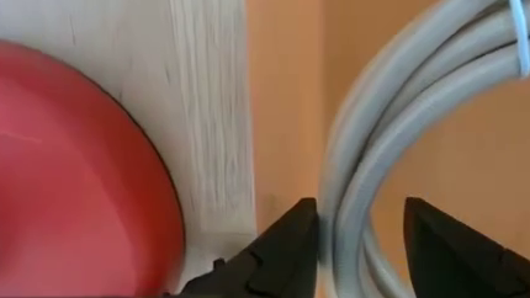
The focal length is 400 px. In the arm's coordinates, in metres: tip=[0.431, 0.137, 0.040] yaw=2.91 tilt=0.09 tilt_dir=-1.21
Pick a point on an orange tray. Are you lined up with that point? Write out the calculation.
Orange tray: at (293, 41)
Spot straight below the gripper: (358, 211)
Error right in the picture: about -0.021 m
Error up in the picture: about 0.044 m
Picture right, in the arm's axes = (cos(yaw), sin(yaw)) = (cos(2.91), sin(2.91)) = (-0.973, 0.230)
Picture up, in the arm's axes = (-sin(yaw), cos(yaw)) = (-0.230, -0.973)
Move = error right * picture right + error up * picture up = -0.021 * (-0.973, 0.230) + 0.044 * (-0.230, -0.973) = (0.010, -0.048) m
Goal = tip + move = (0.431, 0.137) + (0.010, -0.048) = (0.441, 0.089) m
Distance to move = sqrt(0.010^2 + (-0.048)^2) = 0.049 m
Lined up (within 0.02 m)? 0.049 >= 0.02, so no
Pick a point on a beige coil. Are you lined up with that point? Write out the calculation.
Beige coil: at (441, 51)
Spot straight below the gripper: (358, 211)
Error right in the picture: about 0.017 m
Error up in the picture: about 0.043 m
Picture right, in the arm's axes = (cos(yaw), sin(yaw)) = (cos(2.91), sin(2.91)) = (-0.973, 0.230)
Picture up, in the arm's axes = (-sin(yaw), cos(yaw)) = (-0.230, -0.973)
Move = error right * picture right + error up * picture up = 0.017 * (-0.973, 0.230) + 0.043 * (-0.230, -0.973) = (-0.026, -0.038) m
Goal = tip + move = (0.431, 0.137) + (-0.026, -0.038) = (0.405, 0.099) m
Distance to move = sqrt((-0.026)^2 + (-0.038)^2) = 0.046 m
Lined up (within 0.02 m)? 0.046 >= 0.02, so no
